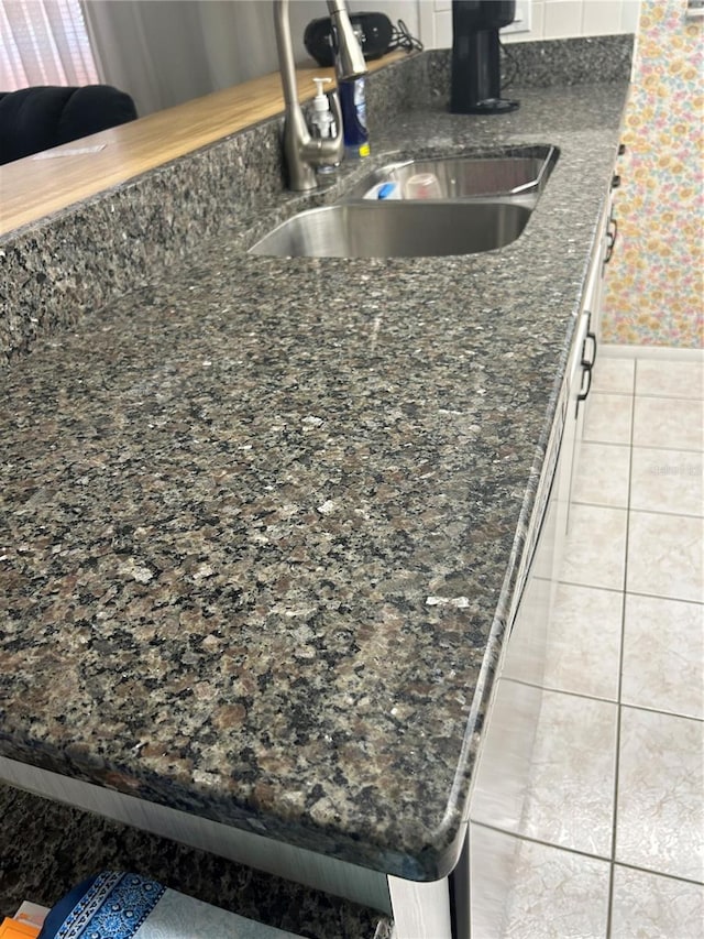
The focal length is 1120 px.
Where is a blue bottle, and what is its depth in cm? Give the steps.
Location: (354, 118)
Opposite edges: (350, 78), (358, 159)
Apparent span = √((358 − 350)² + (159 − 78)²) = 81 px
Physical span ≈ 14.9 cm
Depth = focal length × physical span ÷ apparent span = 1120 × 14.9 ÷ 81 = 206.0 cm
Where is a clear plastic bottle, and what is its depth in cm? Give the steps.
Location: (322, 119)
Opposite edges: (319, 78), (327, 174)
Apparent span = √((327 − 319)² + (174 − 78)²) = 96 px
Physical span ≈ 16.3 cm
Depth = focal length × physical span ÷ apparent span = 1120 × 16.3 ÷ 96 = 190.2 cm
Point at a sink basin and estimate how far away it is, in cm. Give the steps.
Location: (397, 229)
Opposite edges: (250, 249), (527, 220)
Apparent span = √((527 − 250)² + (249 − 220)²) = 279 px
Physical span ≈ 47.8 cm
Depth = focal length × physical span ÷ apparent span = 1120 × 47.8 ÷ 279 = 191.9 cm
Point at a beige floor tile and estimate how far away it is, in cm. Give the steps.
Location: (550, 770)
Opposite edges: (532, 688), (565, 847)
Apparent span = √((565 − 532)² + (847 − 688)²) = 162 px
Physical span ≈ 26.3 cm
Depth = focal length × physical span ÷ apparent span = 1120 × 26.3 ÷ 162 = 181.8 cm
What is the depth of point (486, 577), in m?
1.04
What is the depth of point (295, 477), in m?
1.15
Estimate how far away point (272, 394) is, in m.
1.27
